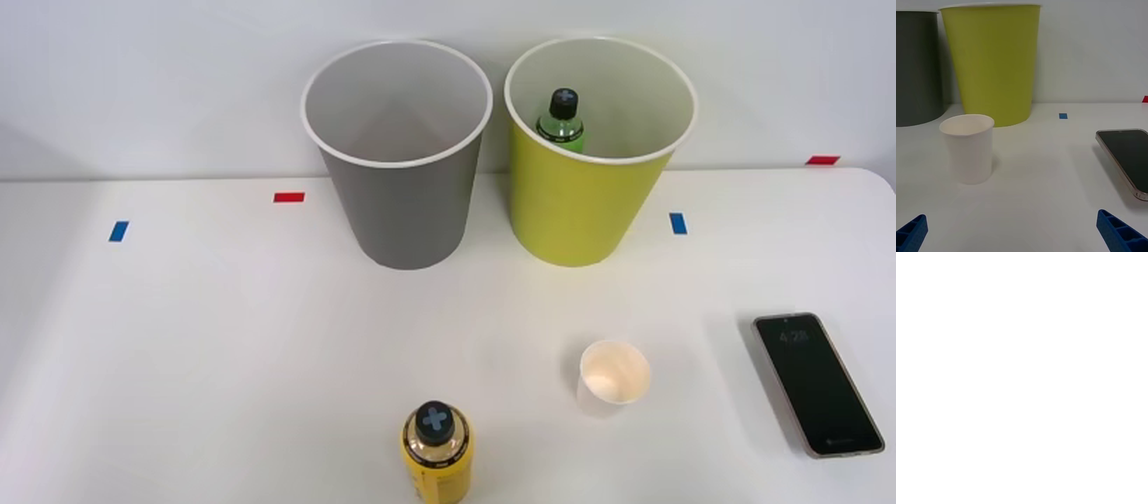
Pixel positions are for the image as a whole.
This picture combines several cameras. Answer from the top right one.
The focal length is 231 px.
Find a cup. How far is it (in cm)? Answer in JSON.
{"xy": [968, 148], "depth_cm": 28.6}
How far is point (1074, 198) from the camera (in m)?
0.29
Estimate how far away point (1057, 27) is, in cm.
54.2
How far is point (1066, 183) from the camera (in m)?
0.32
